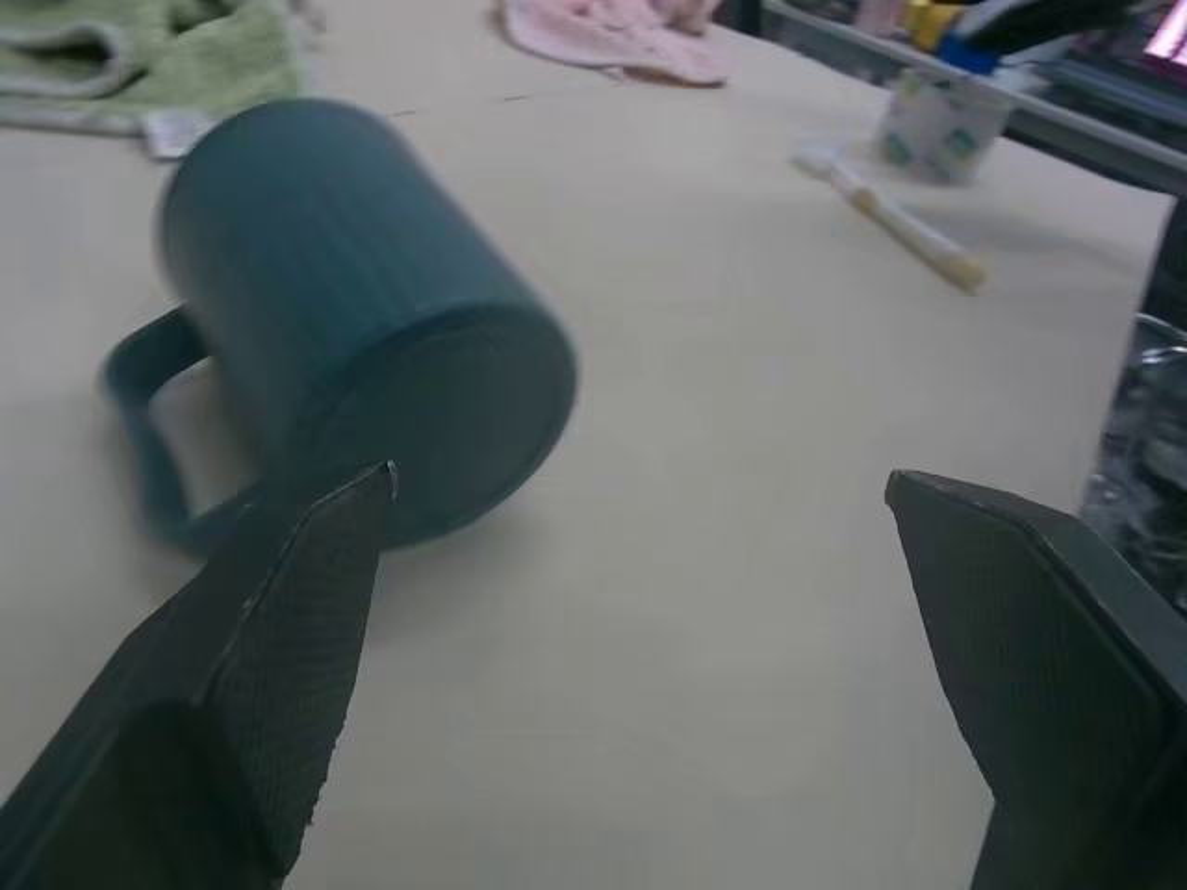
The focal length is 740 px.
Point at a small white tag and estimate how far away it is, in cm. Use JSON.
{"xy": [175, 130], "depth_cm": 30.3}
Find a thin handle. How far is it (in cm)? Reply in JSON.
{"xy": [167, 347], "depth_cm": 17.8}
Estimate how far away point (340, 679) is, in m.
0.08
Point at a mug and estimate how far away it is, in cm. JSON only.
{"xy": [364, 325], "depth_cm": 13.2}
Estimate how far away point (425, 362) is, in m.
0.14
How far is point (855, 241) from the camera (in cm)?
39.5
